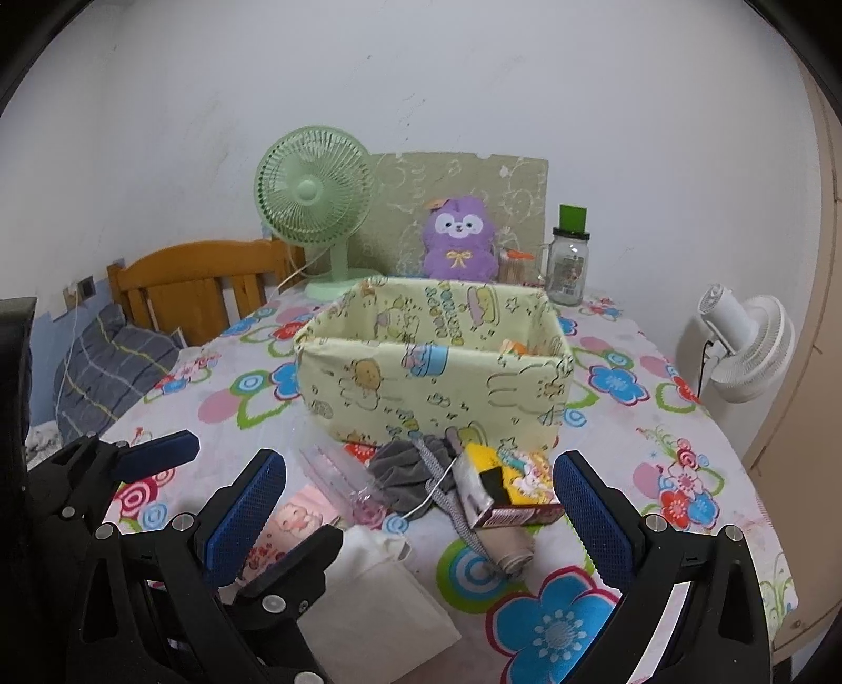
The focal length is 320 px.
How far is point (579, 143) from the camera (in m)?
0.510
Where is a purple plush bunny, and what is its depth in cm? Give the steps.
Pixel: (457, 236)
Endpoints: (422, 239), (493, 238)
Size in pixels = sqrt((493 - 422)^2 + (239 - 238)^2) = 71 px
Real size ≈ 13.6 cm
Distance = focal length * real size / size in pixels = 320 * 13.6 / 71 = 61.3 cm
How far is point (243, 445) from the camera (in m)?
0.256
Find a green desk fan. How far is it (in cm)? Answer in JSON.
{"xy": [314, 181], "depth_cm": 43.4}
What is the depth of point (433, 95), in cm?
51.2
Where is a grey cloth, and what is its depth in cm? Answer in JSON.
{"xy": [399, 469], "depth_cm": 20.0}
